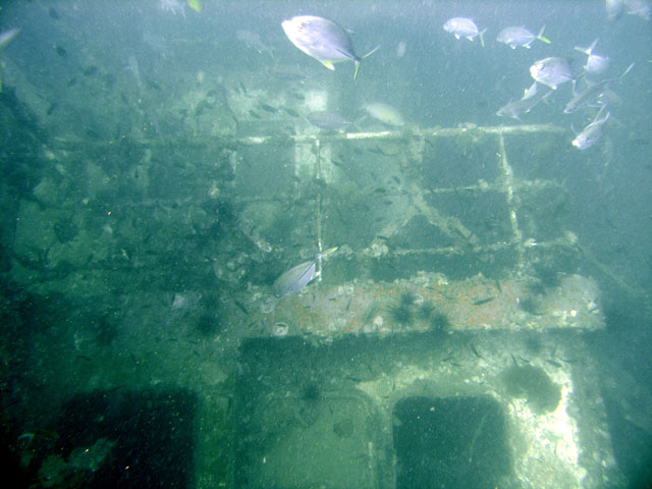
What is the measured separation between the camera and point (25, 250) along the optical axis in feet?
13.9

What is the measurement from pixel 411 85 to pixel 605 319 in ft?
22.2

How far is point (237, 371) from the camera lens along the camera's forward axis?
12.4 feet

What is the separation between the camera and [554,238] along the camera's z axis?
4559mm

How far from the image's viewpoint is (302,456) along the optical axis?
349cm

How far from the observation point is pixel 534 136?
525 centimetres

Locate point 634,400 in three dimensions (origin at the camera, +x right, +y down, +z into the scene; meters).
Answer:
(5.04, 2.56, 4.15)

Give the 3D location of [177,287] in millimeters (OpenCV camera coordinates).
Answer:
(-2391, 698, 4098)

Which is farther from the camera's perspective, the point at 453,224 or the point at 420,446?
the point at 453,224

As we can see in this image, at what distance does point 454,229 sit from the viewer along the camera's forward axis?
4.48 m

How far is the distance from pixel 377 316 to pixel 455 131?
4042 mm

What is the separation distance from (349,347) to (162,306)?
303cm

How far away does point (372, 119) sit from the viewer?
20.6ft

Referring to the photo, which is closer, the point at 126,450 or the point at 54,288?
the point at 126,450

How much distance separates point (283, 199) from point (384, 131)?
101 inches

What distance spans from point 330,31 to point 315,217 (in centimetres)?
252

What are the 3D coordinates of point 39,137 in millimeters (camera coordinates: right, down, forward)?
(-5544, -2078, 4910)

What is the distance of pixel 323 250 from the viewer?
4.29 m

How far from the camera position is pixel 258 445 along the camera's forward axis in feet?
11.6

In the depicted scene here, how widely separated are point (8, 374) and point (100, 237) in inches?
86.3
